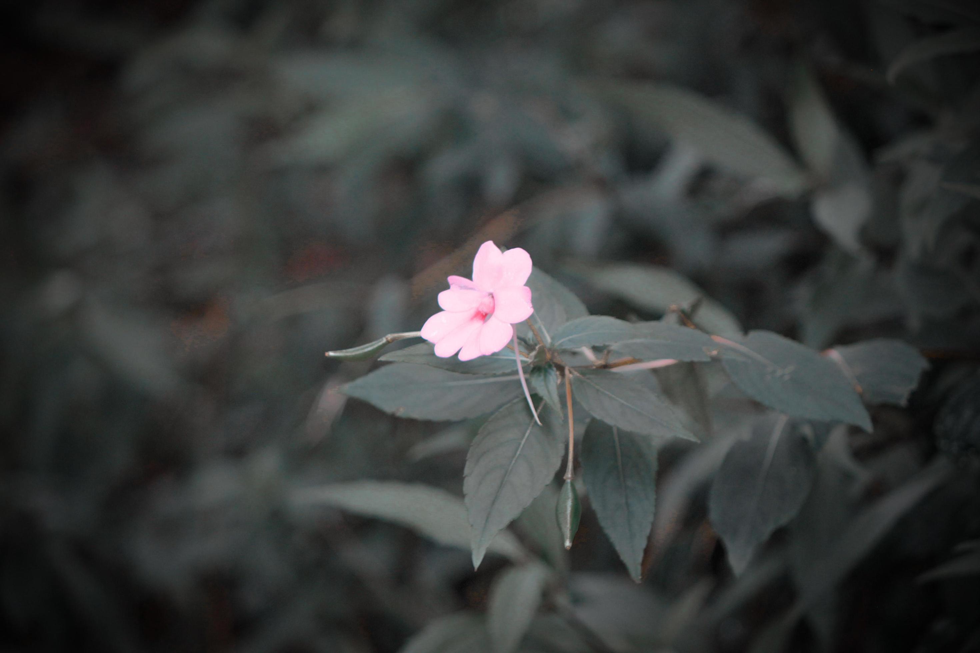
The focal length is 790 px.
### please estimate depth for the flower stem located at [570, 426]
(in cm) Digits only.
22.8

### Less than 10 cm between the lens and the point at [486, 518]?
no

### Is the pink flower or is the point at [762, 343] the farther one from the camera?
point at [762, 343]

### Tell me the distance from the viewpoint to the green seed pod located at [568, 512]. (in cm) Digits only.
22.6

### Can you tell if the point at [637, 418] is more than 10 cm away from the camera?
yes

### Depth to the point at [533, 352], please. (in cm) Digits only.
24.3

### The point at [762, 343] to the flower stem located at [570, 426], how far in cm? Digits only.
8.5

